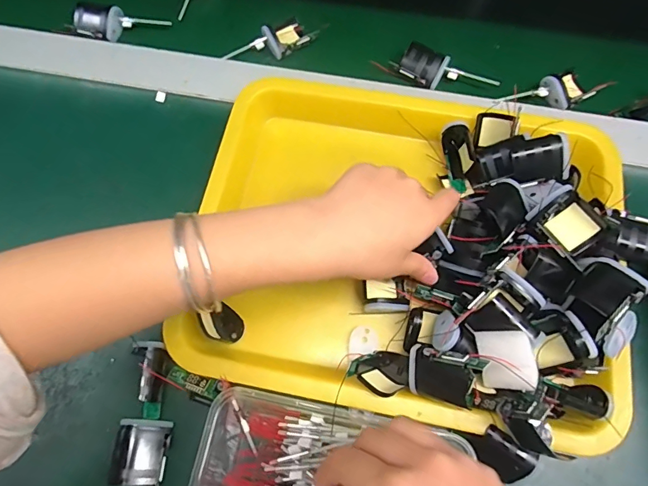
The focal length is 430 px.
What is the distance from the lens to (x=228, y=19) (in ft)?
1.525

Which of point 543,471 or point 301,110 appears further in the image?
point 301,110

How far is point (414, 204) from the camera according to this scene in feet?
0.888

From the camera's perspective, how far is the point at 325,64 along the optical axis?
43.3cm

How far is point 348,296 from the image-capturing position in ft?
1.116

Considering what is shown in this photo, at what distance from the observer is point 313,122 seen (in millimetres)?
383

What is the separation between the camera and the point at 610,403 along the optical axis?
0.922 ft

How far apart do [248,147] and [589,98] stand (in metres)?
0.328

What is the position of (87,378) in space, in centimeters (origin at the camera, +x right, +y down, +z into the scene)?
(-18.1, 10.4, 32.6)

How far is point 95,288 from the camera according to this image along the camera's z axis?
7.85 inches

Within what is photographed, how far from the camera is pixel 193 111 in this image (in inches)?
16.26

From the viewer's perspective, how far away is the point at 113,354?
33.1cm

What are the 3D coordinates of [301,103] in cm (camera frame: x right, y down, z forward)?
(-2.0, -12.5, 38.3)

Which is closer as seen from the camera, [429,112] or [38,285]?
[38,285]

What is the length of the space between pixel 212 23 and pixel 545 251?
0.404 metres

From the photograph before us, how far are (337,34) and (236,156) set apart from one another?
0.189m

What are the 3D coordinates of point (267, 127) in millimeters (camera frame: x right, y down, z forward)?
(-49, -101, 374)

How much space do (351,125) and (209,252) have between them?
8.53 inches

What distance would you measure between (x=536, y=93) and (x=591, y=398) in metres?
0.275

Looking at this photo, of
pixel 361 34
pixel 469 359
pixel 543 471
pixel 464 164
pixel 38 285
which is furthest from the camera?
pixel 361 34

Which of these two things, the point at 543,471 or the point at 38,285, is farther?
the point at 543,471

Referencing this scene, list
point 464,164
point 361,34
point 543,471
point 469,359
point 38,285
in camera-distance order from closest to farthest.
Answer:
point 38,285, point 469,359, point 543,471, point 464,164, point 361,34

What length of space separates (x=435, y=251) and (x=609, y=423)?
0.157 m
